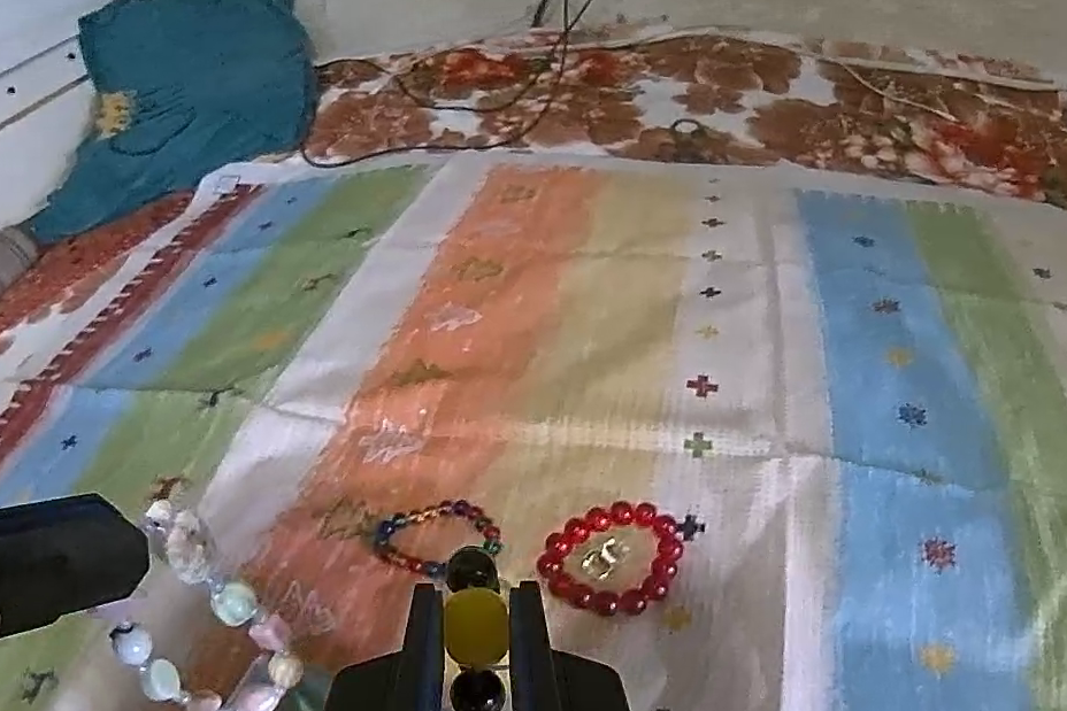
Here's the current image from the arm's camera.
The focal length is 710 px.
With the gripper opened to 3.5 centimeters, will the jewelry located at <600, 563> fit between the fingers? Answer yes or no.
no
